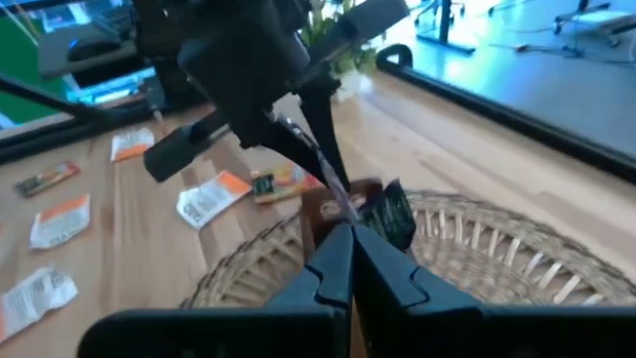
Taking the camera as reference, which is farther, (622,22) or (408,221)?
(622,22)

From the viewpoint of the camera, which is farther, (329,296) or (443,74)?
(443,74)

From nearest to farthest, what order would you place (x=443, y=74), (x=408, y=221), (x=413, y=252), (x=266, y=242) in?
(x=408, y=221), (x=413, y=252), (x=266, y=242), (x=443, y=74)

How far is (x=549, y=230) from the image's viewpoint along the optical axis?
0.30m

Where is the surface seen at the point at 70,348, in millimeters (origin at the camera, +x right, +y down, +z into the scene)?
(-204, 139, 275)

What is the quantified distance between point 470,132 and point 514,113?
0.222ft

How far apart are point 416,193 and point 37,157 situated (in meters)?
0.62

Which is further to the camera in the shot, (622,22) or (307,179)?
(622,22)

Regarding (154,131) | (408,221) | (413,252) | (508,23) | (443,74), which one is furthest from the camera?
(508,23)

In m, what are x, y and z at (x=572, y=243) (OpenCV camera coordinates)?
(0.223, 0.057, 0.284)

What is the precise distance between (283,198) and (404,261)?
12.62 inches

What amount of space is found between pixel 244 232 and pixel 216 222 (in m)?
0.04

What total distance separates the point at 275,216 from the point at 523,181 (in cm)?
27.7

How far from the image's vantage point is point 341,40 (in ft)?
0.67

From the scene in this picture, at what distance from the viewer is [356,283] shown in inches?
3.55

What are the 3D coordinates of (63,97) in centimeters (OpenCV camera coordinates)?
(-43.3, -13.7, 57.0)

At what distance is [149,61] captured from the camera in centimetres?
57.8

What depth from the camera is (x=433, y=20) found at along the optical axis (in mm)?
3555

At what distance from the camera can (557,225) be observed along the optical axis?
1.007 ft

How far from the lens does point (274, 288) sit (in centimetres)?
29.1

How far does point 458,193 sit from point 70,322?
1.288ft

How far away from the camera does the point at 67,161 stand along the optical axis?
535 mm

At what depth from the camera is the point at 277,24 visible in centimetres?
14.9
